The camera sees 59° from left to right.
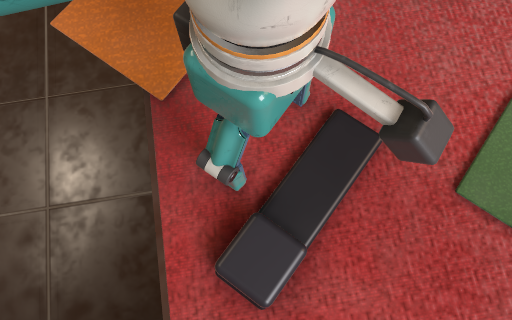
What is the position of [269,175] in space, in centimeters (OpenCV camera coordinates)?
(1.0, 1.2, 34.7)

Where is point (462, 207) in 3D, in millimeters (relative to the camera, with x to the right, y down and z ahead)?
(154, 35, 336)

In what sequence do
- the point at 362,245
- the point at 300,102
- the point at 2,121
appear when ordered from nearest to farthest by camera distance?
the point at 362,245 → the point at 300,102 → the point at 2,121

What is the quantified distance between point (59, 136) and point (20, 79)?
0.207m

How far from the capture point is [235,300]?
1.044ft

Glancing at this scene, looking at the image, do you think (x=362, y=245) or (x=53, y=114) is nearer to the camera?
(x=362, y=245)

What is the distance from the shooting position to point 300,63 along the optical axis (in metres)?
0.207

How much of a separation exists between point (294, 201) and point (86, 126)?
3.100ft

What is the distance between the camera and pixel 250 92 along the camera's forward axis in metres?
0.212

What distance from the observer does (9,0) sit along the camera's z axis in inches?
3.28

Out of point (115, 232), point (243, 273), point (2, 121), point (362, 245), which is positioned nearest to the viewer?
point (243, 273)

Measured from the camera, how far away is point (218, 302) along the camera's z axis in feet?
1.043

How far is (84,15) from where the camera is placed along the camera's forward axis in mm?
390

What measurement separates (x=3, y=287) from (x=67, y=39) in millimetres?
656

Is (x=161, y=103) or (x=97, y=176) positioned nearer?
(x=161, y=103)

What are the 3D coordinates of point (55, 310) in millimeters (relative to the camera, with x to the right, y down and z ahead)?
(-448, 337, 1007)

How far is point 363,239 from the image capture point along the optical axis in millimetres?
330

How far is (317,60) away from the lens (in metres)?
0.213

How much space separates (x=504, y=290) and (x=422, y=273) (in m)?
0.057

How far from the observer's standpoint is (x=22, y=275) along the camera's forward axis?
3.388 feet

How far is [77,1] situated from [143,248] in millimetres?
745

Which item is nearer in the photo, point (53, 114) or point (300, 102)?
point (300, 102)

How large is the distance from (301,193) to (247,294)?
8.2 centimetres
